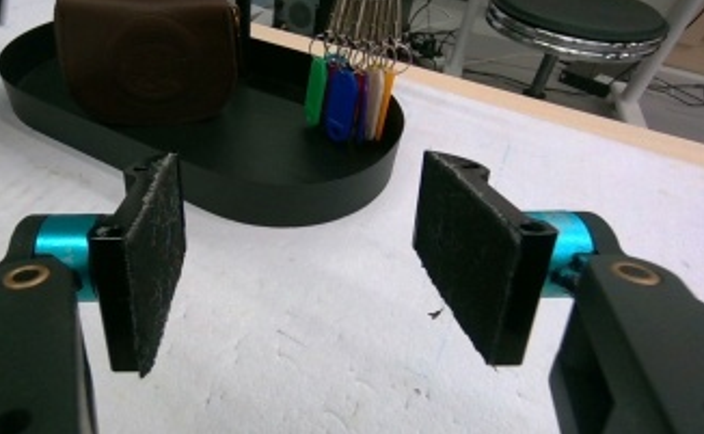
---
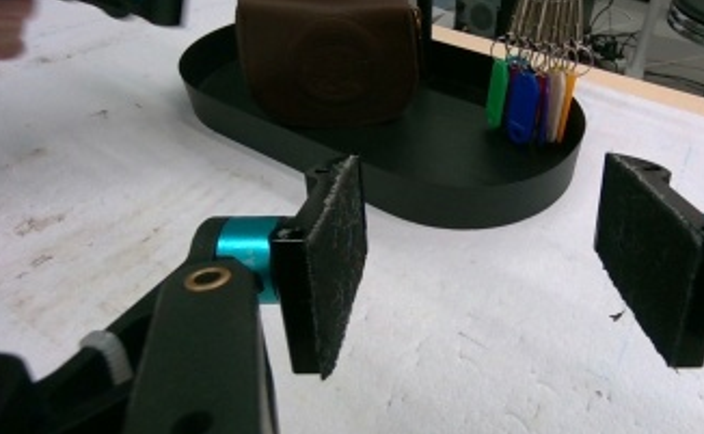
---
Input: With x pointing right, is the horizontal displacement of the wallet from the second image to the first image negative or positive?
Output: negative
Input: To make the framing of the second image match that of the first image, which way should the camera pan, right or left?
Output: right
